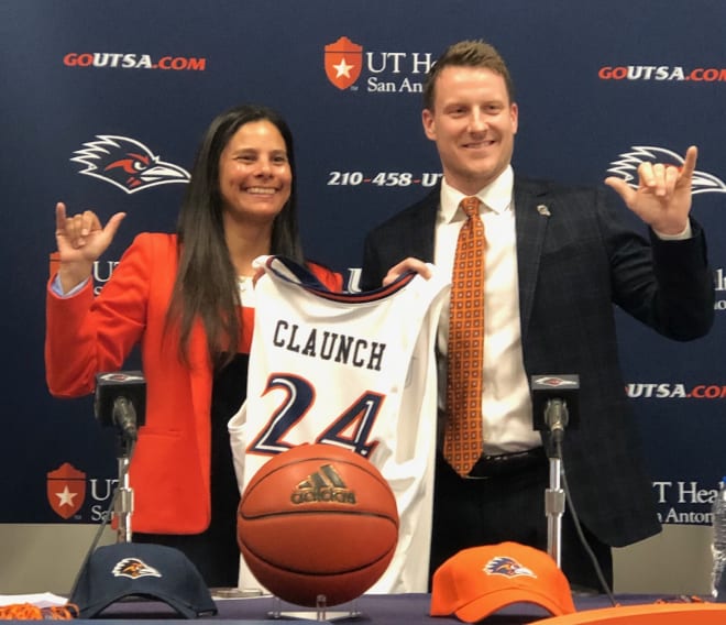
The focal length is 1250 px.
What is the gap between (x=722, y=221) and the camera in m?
4.23

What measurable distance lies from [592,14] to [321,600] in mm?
2746

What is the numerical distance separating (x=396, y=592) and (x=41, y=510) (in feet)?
5.30

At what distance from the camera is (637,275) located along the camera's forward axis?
3314 millimetres

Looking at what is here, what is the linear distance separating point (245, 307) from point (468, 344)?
666 millimetres

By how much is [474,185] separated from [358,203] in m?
0.89

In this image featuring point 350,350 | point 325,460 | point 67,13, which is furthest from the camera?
point 67,13

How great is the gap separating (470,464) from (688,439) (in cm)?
132

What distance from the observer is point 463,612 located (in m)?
2.15

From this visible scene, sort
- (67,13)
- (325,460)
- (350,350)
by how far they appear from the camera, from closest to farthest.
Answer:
(325,460) < (350,350) < (67,13)

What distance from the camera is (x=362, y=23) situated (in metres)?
4.23

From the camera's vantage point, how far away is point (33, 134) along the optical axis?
4211 millimetres

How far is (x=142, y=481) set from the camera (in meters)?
3.54

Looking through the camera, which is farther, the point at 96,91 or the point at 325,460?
the point at 96,91

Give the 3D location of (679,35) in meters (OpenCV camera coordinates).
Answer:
(1.07, -0.93, 4.21)

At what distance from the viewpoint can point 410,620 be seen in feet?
7.29

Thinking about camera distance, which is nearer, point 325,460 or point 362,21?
point 325,460

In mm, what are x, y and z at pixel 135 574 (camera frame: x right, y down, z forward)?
(-397, 459, 2188)

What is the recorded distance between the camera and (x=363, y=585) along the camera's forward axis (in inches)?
81.4

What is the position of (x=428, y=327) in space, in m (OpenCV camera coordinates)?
(0.17, 0.04, 3.33)

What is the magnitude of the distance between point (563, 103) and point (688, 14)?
0.51m

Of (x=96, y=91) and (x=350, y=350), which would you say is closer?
(x=350, y=350)

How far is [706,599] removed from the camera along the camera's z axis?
239 cm
